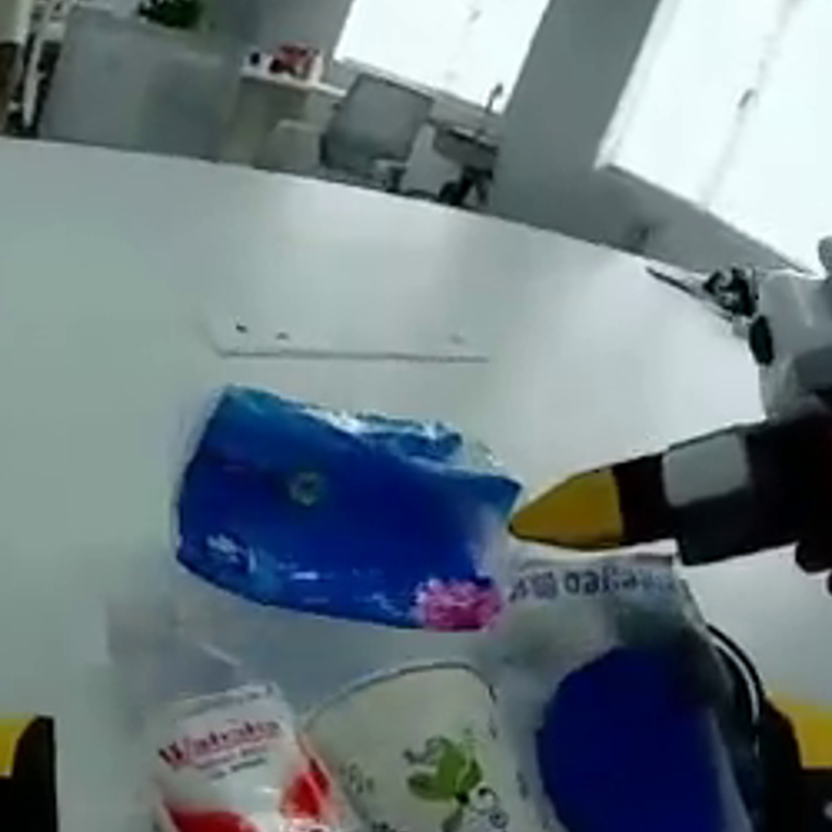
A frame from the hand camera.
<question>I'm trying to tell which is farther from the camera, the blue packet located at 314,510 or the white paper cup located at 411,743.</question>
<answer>The blue packet</answer>
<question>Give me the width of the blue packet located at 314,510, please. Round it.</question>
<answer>0.08 m</answer>
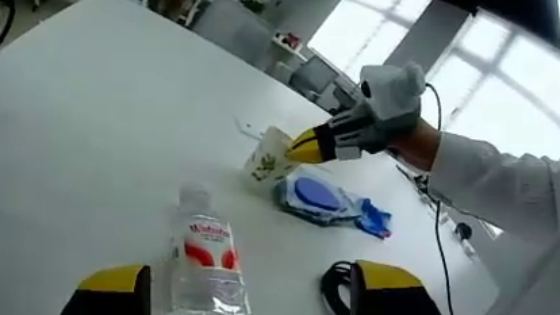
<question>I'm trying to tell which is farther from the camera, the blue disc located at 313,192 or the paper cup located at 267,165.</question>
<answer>The blue disc</answer>
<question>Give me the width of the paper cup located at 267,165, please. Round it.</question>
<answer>0.06 m</answer>
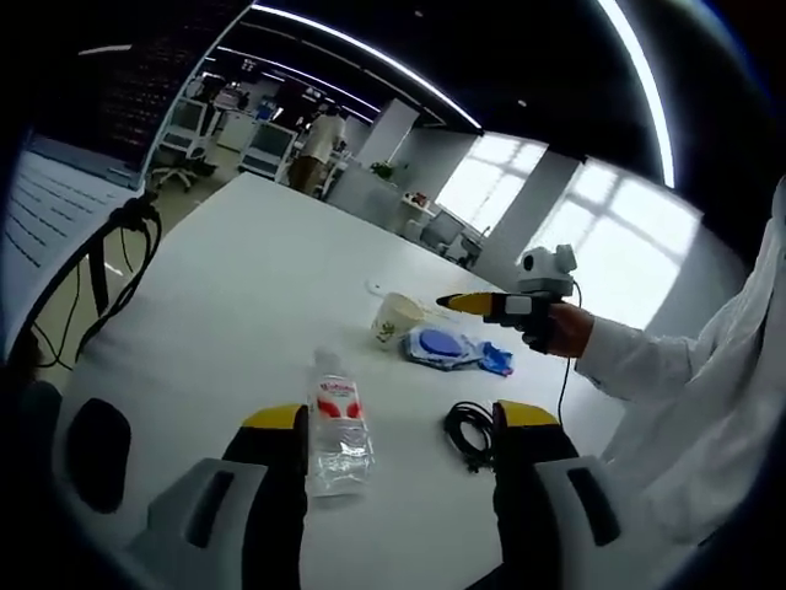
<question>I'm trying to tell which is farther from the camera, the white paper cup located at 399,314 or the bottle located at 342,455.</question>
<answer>The white paper cup</answer>
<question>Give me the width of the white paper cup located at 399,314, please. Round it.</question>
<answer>0.06 m</answer>
